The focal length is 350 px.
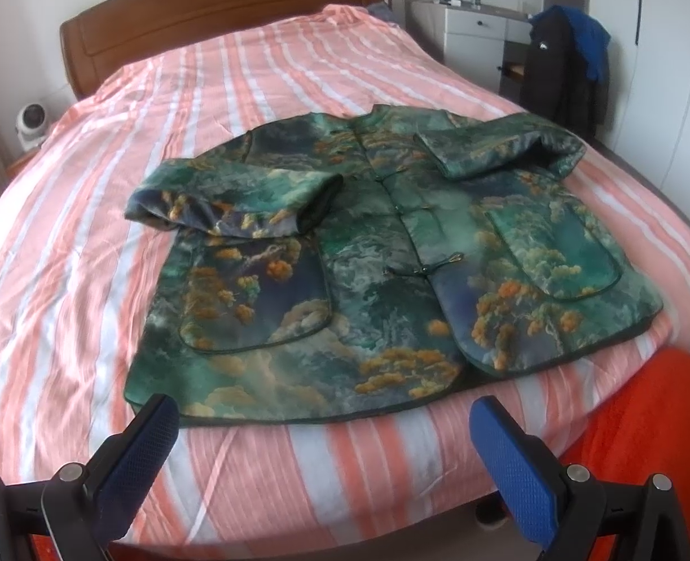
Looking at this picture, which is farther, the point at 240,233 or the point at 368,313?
the point at 240,233

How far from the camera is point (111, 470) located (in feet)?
0.194

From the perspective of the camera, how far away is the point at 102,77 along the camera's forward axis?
1331 millimetres

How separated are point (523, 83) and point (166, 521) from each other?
215.8 cm

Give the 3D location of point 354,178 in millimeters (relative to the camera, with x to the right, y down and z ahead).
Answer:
(13, -135, 451)

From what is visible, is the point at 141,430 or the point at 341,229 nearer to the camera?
the point at 141,430

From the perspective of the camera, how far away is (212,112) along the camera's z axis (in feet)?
2.661

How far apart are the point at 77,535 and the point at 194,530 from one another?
235 millimetres

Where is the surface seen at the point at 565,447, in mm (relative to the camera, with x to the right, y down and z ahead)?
(245, 176, 293)

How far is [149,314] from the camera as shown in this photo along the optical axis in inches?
11.55

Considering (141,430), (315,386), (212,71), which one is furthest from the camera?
(212,71)

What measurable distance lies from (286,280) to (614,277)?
33.6 cm

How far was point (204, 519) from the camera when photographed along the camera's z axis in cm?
20.9

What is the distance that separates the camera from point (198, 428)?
0.786ft

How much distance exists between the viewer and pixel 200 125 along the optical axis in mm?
748

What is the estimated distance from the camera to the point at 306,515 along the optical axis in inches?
8.78

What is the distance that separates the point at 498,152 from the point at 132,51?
1909 mm

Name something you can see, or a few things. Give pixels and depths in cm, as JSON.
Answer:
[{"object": "bed", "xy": [44, 264], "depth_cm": 40.0}, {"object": "green jacket", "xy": [371, 264], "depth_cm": 32.8}]
